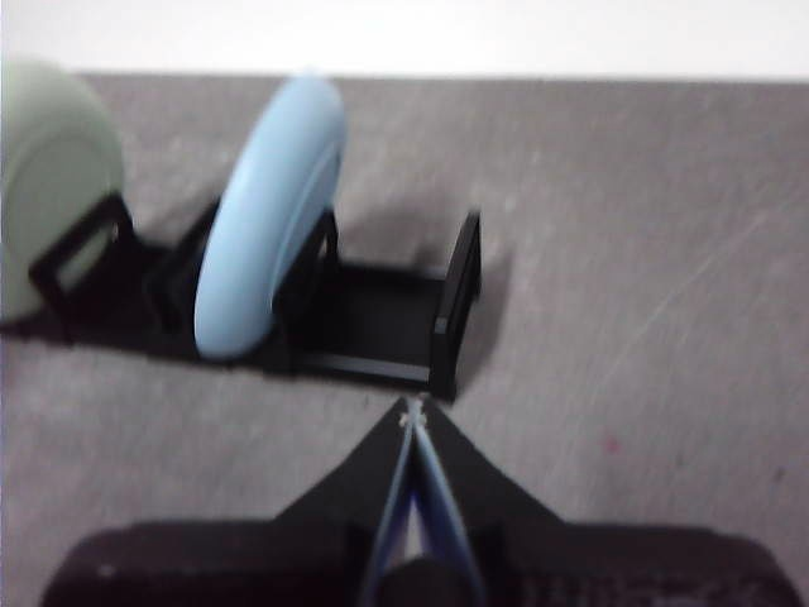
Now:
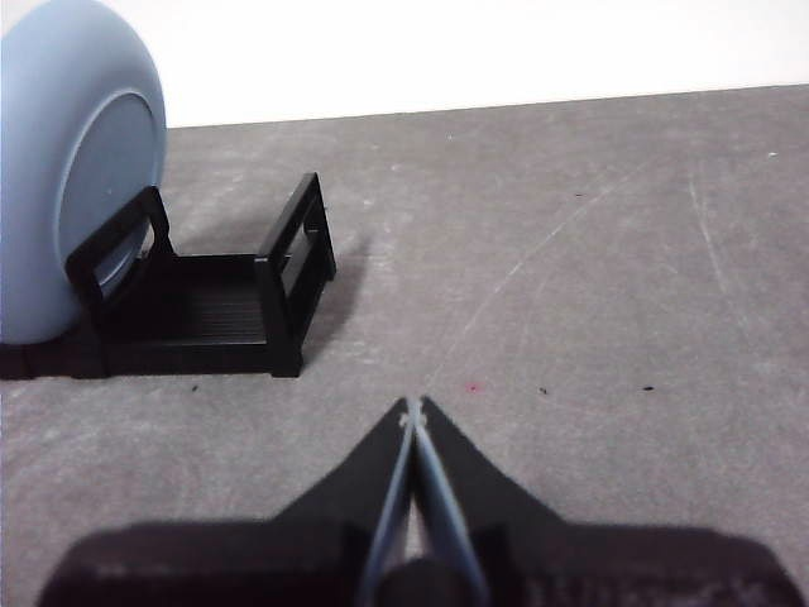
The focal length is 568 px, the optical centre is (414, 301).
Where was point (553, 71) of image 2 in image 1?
[715, 47]
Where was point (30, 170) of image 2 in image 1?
[265, 242]
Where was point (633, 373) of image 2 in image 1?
[768, 454]
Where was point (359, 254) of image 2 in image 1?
[502, 271]
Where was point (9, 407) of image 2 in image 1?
[218, 398]
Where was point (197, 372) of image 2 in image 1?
[367, 387]
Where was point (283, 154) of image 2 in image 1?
[424, 128]
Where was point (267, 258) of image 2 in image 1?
[445, 318]
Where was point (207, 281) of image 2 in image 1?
[368, 287]
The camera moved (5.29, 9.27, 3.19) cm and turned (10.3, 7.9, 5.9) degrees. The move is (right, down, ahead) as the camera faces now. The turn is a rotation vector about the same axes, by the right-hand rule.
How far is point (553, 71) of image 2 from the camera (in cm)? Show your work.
In image 1: (715, 47)
Lens distortion: small
Corrected for the turn = (715, 47) rotated by (-10.3, -7.9, -5.9) degrees = (587, 150)
Shift in y = 150 - 71 = 79 px
Pixels from centre = 150 - 301 = -151 px
Depth = (focal length * move down - pixels from centre * move ahead) / shift = (568 * 9.27 - (-151) * 3.19) / 79 = (5265.36 - (-481.69)) / 79 = 5747.05 / 79 = 72.7 cm
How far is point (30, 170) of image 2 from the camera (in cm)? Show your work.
In image 1: (265, 242)
Lens distortion: small
Corrected for the turn = (265, 242) rotated by (-10.3, -7.9, -5.9) degrees = (177, 365)
Shift in y = 365 - 170 = 195 px
Pixels from centre = 365 - 301 = 64 px
Depth = (focal length * move down - pixels from centre * move ahead) / shift = (568 * 9.27 - 64 * 3.19) / 195 = (5265.36 - 204.16) / 195 = 5061.2 / 195 = 26.0 cm
